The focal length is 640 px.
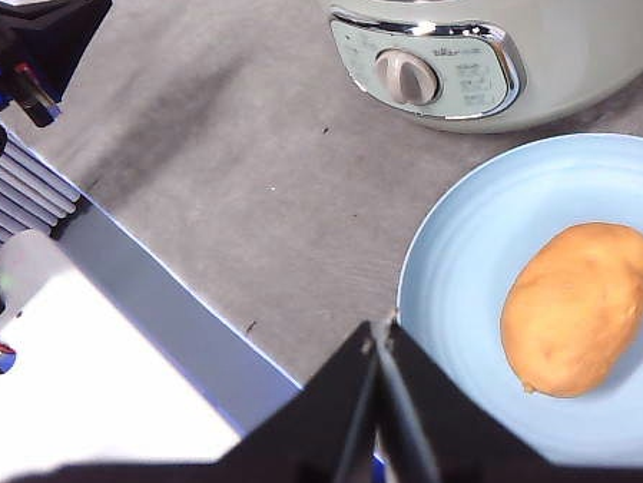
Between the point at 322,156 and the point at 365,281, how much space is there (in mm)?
112

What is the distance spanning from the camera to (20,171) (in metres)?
1.580

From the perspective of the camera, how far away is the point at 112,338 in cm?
48.1

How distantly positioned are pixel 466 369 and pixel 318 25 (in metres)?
0.331

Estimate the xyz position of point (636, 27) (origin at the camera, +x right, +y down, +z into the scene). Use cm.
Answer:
(17.4, -11.8, 34.0)

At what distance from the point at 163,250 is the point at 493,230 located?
0.247 meters

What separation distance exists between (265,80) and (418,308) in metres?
0.262

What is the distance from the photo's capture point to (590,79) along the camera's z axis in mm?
358

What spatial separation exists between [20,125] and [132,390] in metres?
0.330

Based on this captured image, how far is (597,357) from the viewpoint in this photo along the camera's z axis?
29.5 cm

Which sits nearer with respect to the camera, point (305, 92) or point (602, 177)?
point (602, 177)

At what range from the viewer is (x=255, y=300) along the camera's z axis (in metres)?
0.442

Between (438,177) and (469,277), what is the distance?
0.081m

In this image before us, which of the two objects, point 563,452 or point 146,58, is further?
point 146,58

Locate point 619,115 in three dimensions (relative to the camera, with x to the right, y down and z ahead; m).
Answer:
(0.189, -0.080, 0.394)

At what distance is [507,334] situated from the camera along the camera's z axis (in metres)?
0.316

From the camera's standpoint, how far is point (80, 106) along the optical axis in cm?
62.4

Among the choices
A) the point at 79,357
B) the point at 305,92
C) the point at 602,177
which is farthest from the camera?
the point at 305,92

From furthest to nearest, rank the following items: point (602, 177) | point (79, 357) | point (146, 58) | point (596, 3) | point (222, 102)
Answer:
point (146, 58) > point (222, 102) > point (79, 357) > point (602, 177) > point (596, 3)

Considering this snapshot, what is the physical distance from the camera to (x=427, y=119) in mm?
404

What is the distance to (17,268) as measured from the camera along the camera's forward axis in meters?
0.555

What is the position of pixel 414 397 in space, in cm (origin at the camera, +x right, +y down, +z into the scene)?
(1.4, 2.3, 9.7)

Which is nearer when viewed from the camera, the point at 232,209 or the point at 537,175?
the point at 537,175
